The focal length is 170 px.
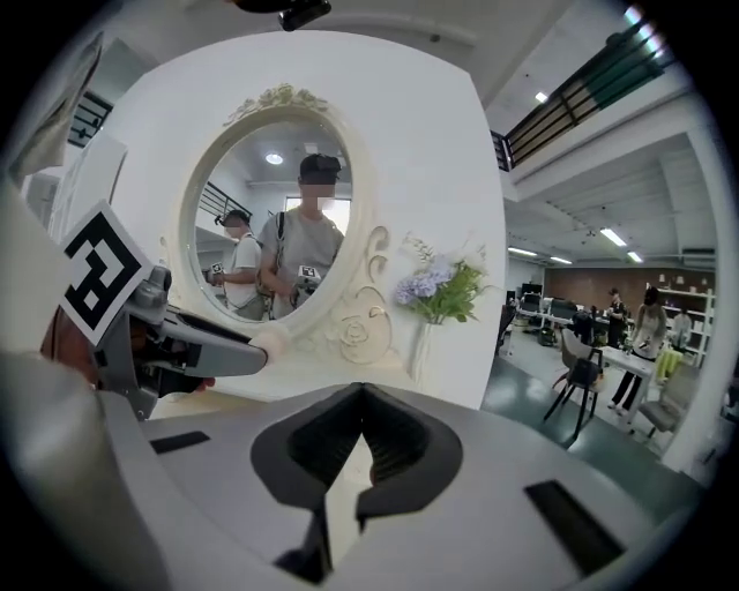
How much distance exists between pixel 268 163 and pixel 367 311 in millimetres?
474

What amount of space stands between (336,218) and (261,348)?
320 mm

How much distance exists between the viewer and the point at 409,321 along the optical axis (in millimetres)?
394

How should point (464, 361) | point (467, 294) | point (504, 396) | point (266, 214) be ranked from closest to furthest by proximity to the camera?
point (467, 294) → point (266, 214) → point (464, 361) → point (504, 396)

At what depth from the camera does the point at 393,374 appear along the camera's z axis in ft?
1.23

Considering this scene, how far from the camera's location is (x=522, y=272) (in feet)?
12.80

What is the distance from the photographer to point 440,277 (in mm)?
289

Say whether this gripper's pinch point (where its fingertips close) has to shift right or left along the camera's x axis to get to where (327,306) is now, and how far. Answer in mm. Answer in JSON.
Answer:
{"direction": "left", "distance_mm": 72}

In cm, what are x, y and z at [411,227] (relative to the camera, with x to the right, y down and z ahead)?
(10.7, -16.2, 37.9)

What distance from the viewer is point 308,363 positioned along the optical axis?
38.1 cm

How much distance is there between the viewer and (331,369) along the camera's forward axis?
14.95 inches

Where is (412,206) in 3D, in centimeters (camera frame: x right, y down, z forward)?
(11.3, -21.9, 37.8)

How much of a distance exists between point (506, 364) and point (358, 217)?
3.37 m

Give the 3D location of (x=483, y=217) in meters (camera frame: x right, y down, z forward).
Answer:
(0.335, -0.229, 0.414)

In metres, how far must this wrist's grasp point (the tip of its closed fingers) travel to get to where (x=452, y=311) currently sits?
0.29

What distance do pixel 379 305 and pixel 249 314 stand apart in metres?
0.33

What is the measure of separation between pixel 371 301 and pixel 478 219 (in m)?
0.38

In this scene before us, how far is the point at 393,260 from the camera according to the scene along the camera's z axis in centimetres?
37.7

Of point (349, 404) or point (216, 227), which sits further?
point (216, 227)

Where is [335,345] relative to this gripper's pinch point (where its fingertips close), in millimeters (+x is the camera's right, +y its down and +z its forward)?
(-60, 54, 273)

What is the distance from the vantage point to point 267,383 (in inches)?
11.71

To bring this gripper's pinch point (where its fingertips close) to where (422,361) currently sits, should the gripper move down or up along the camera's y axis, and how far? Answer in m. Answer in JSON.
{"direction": "down", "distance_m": 0.086}

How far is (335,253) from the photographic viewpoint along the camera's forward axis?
378 millimetres

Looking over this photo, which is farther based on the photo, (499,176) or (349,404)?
(499,176)

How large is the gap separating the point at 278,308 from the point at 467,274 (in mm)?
422

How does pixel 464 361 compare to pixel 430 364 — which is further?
pixel 464 361

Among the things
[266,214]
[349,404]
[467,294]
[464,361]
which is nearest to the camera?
[349,404]
